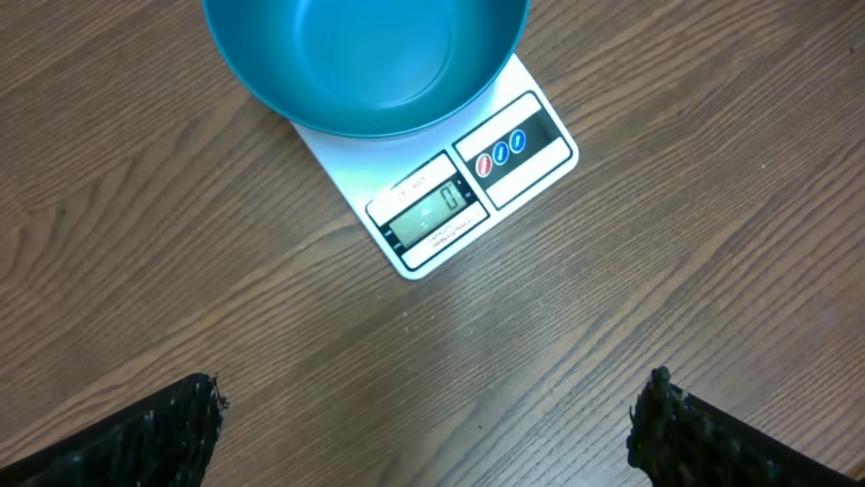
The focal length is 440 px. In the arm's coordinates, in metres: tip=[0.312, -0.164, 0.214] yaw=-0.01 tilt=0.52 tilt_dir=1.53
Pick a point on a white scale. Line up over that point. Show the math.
White scale: pixel (465, 203)
Spot straight below the gripper: (426, 311)
Error right in the image ≈ 0.026 m
Error up in the image ≈ 0.075 m
Image right, in the arm's axes = (cos(yaw), sin(yaw)) = (cos(-0.01), sin(-0.01)) = (1.000, -0.010)
Image up, in the arm's axes = (-sin(yaw), cos(yaw)) = (0.010, 1.000)
Move = error right × image right + error up × image up = 0.026 × (1.000, -0.010) + 0.075 × (0.010, 1.000) = (0.027, 0.075) m
New position = tip + move = (0.312, -0.164) + (0.027, 0.075) = (0.339, -0.089) m
Length of the move = √(0.027² + 0.075²) = 0.080 m
Already lined up (within 0.02 m)? 0.080 ≥ 0.02, so no
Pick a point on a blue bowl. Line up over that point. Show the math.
Blue bowl: pixel (365, 61)
Spot straight below the gripper: (426, 311)
Error right in the image ≈ -0.042 m
Error up in the image ≈ 0.167 m
Image right, in the arm's axes = (cos(yaw), sin(yaw)) = (cos(-0.01), sin(-0.01)) = (1.000, -0.010)
Image up, in the arm's axes = (-sin(yaw), cos(yaw)) = (0.010, 1.000)
Move = error right × image right + error up × image up = -0.042 × (1.000, -0.010) + 0.167 × (0.010, 1.000) = (-0.040, 0.167) m
New position = tip + move = (0.312, -0.164) + (-0.040, 0.167) = (0.272, 0.003) m
Length of the move = √((-0.040)² + 0.167²) = 0.172 m
Already lined up (within 0.02 m)? 0.172 ≥ 0.02, so no
